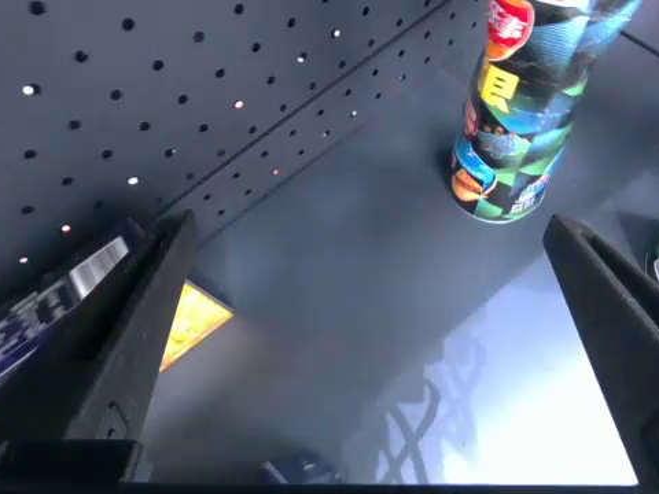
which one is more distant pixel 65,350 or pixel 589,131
Pixel 589,131.
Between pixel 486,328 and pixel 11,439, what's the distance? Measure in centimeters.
Approx. 25.1 cm.
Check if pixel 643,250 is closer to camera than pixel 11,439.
No.
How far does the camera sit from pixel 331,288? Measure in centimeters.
Approx. 29.7 cm.
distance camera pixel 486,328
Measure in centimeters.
Approx. 27.0 cm.
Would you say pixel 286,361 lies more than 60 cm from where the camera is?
No.
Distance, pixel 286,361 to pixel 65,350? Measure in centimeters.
Approx. 21.1 cm.
